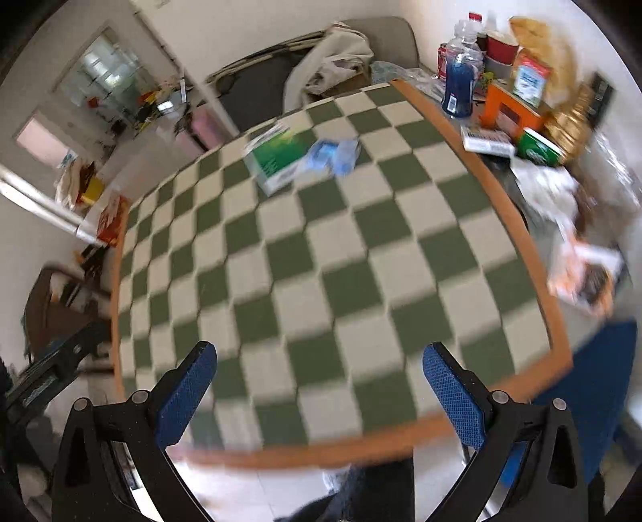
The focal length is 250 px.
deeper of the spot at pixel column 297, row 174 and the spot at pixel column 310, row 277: the spot at pixel column 297, row 174
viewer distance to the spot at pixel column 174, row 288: 43.3 cm
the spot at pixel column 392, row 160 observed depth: 39.0 cm
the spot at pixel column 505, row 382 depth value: 24.3 cm
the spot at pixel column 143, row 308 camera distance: 44.6 cm
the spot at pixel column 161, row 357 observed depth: 39.6 cm
